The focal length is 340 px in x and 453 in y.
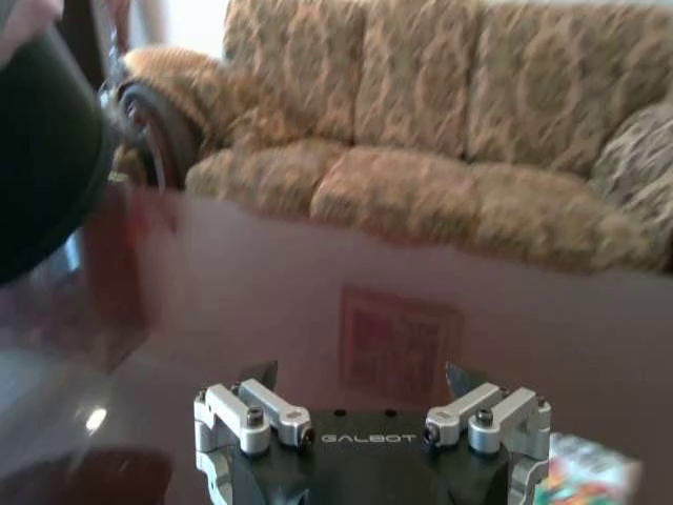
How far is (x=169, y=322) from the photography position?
50.8cm

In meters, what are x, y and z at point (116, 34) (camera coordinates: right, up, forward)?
(-1.372, 1.012, 2.069)

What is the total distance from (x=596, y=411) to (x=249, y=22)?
6.086ft

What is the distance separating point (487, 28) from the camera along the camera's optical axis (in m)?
1.511

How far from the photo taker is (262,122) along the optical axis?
1491mm

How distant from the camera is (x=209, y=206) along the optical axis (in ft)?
2.840

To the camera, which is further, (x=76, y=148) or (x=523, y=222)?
(x=523, y=222)

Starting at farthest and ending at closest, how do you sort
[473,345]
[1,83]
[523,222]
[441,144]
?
[441,144]
[523,222]
[473,345]
[1,83]

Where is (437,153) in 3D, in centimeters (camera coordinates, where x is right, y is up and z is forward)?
(46.0, 36.5, 161.7)

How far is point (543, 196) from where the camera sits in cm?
120.6

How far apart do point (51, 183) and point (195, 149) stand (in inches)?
46.07

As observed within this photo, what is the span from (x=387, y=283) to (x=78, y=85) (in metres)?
0.482

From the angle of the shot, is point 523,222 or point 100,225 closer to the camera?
point 100,225

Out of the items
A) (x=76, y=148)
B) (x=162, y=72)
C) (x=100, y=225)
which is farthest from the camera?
(x=162, y=72)

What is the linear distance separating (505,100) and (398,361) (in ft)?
4.484

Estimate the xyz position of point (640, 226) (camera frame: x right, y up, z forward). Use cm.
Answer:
(91.4, 6.6, 103.5)

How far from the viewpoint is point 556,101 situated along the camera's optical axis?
1.445 m

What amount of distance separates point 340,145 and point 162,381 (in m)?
1.391

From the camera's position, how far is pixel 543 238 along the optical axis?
1035 millimetres

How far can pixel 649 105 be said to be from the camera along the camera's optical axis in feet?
4.549

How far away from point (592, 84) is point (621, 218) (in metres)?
0.564

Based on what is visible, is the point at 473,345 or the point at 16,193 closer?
the point at 16,193

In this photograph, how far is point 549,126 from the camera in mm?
1467
